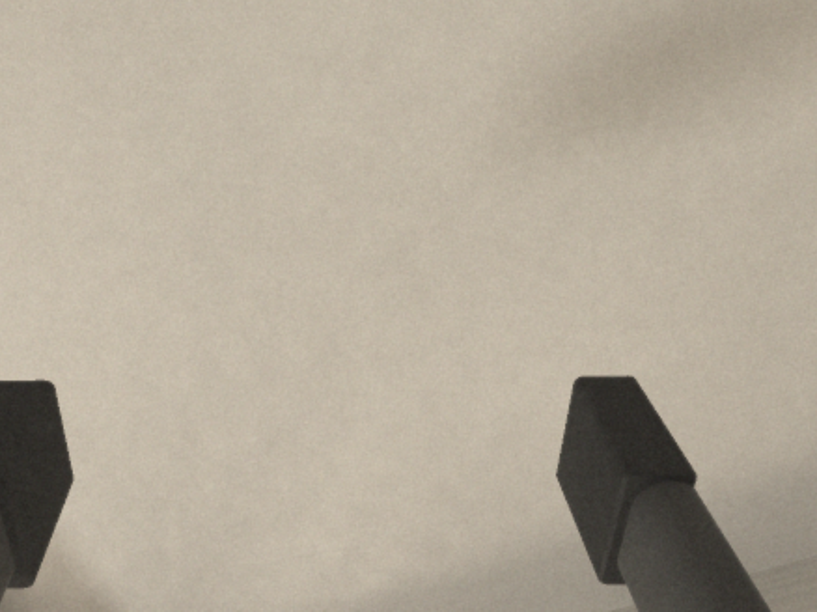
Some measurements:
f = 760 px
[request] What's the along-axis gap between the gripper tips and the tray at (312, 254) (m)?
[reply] Roughly 0.059 m.
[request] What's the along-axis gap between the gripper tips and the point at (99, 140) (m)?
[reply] Roughly 0.060 m.
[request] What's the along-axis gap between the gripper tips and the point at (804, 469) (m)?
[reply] Roughly 0.056 m.
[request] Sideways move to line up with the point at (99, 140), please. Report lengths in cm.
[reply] 4.7 cm left, approximately.
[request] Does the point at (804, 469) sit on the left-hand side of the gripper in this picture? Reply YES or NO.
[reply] NO
